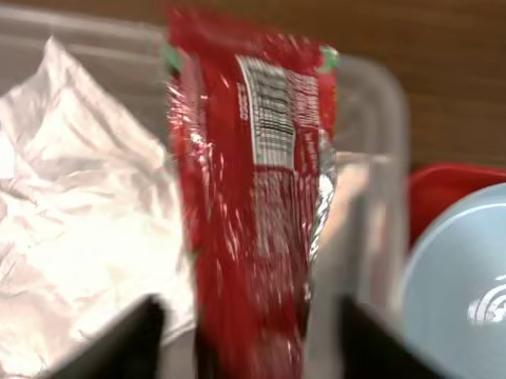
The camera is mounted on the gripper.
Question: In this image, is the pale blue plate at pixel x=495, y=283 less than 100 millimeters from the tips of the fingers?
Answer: No.

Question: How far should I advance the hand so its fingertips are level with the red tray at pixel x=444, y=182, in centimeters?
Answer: 14.0 centimeters.

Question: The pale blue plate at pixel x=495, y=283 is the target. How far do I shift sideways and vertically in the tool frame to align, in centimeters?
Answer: 16.9 centimeters right / 8.8 centimeters down.

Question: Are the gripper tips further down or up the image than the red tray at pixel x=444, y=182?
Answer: Down.

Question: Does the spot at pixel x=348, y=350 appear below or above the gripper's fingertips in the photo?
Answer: Below.

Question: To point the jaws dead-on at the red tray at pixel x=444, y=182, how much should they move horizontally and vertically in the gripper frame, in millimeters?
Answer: 132 millimeters right / 25 millimeters down.

